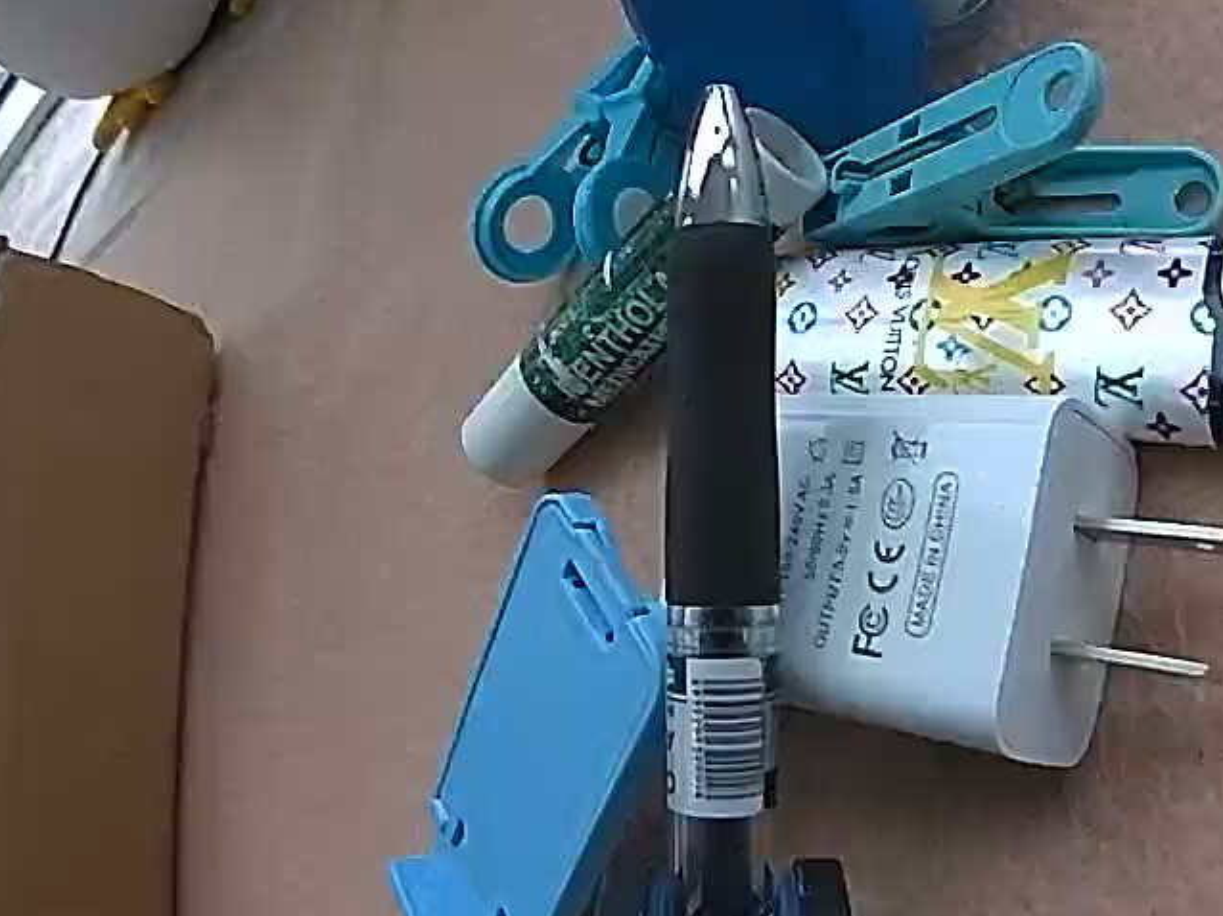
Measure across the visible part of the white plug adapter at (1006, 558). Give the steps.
Real size: about 3.5 cm
Opposite edges: (1002, 754), (1011, 396)
Apparent size = sqrt((1011 - 1002)^2 + (754 - 396)^2) = 358 px
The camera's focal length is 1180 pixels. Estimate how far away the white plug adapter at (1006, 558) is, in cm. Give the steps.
Distance = focal length * real size / apparent size = 1180 * 3.5 / 358 = 11.5 cm
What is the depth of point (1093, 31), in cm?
14.0
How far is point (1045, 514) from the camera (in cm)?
10.9
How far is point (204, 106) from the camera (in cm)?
36.2
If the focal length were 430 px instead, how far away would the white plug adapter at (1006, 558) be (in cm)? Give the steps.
Distance = focal length * real size / apparent size = 430 * 3.5 / 358 = 4.2 cm
